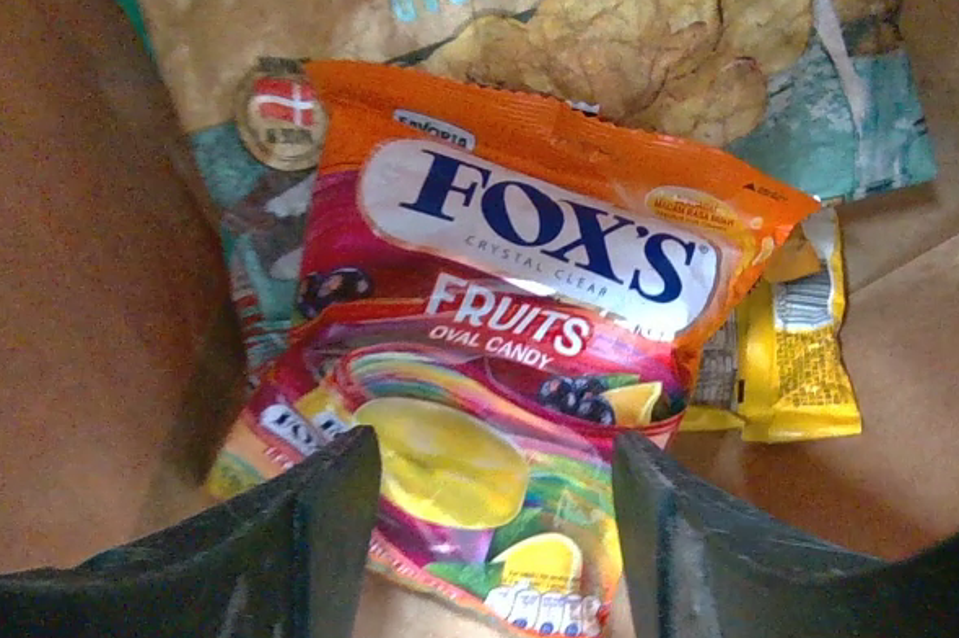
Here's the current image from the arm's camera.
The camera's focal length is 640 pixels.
Q1. How far left or right should I steer the arm to line up with the yellow packet at (x=793, y=345)? I need it in inches. Count right as positive.
A1. 4.1

Q2. Measured only along the gripper's pointing direction, how far away from the fingertips is the yellow packet at (x=793, y=345)? I need it in inches.
A2. 2.9

Q3. Tell me how far the end effector's fingertips are from the teal-gold chip bag at (x=639, y=44). I need it in inches.
A3. 4.7

